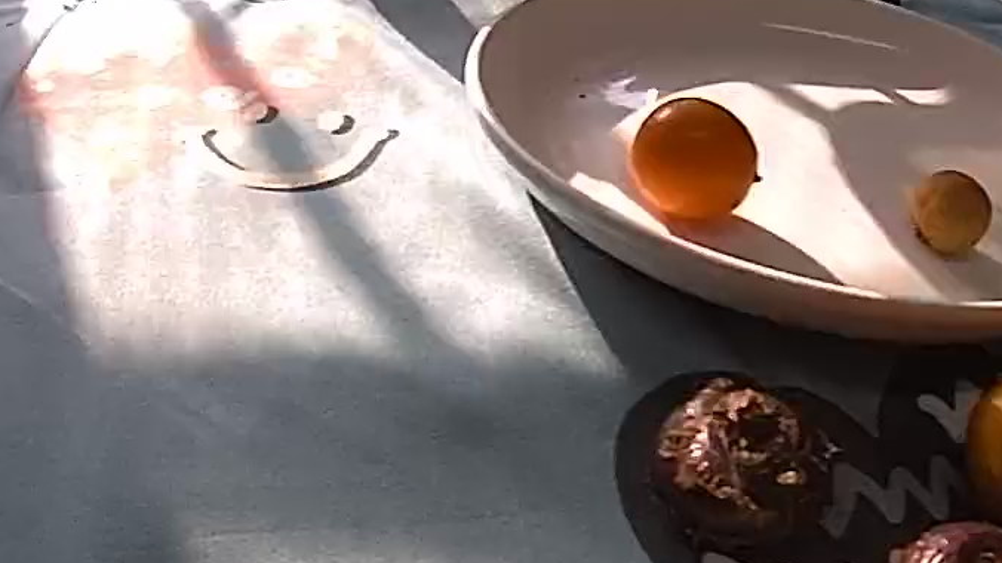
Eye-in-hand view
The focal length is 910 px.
[request] A scanner reads this picture one horizontal line at a time, beginning with the top line. Which of the small orange fruit at (689, 157) or the dark wrinkled fruit at (738, 458) does it reach first?
[reply] The small orange fruit
[request] For a person standing where the camera is and facing the same way, which hand, left or right, is farther from the white plate at (854, 98)?
[reply] Left
[request] In normalised coordinates running from -1 at the right edge to +1 at the left edge, is the white plate at (854, 98)'s horizontal coordinate positive or negative?
[reply] Negative
